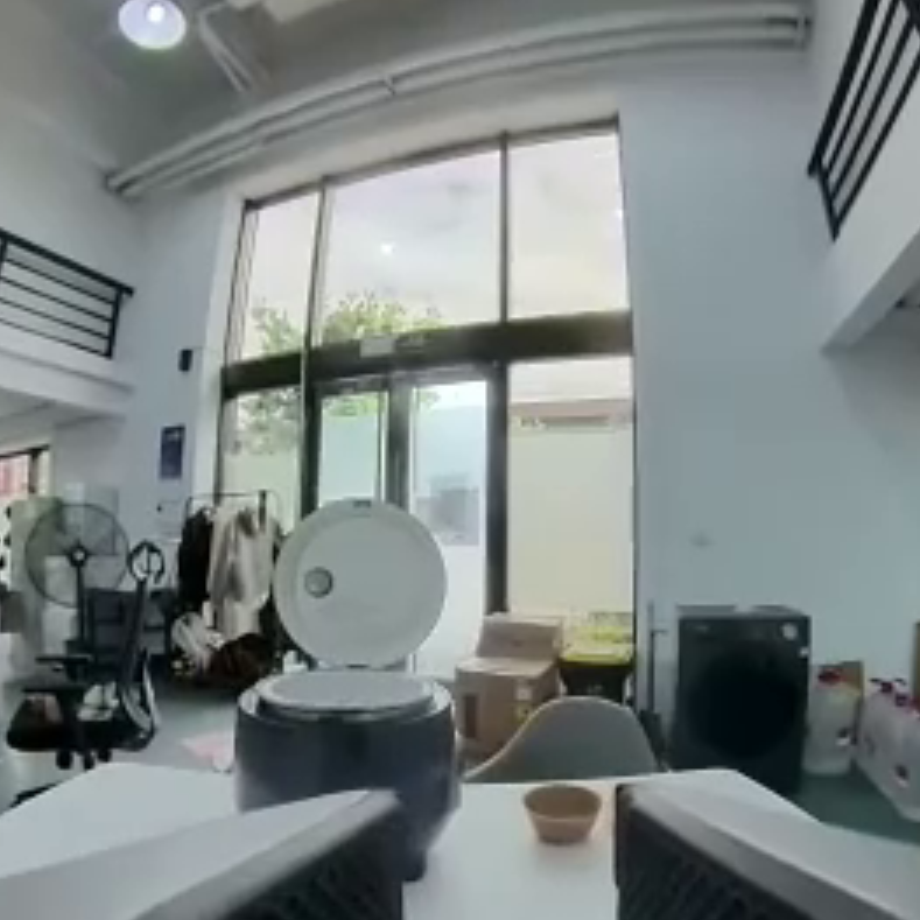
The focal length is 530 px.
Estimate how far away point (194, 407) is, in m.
4.448
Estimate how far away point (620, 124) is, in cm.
362.5
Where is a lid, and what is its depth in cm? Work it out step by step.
Position in the image: (358, 582)
Edge pixels: (274, 584), (446, 584)
Apparent span = 446 − 274 = 172 px
Physical span ≈ 29.4 cm
Distance from the camera = focal length × physical span / apparent span = 530 × 29.4 / 172 = 90.6 cm
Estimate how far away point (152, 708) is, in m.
2.043
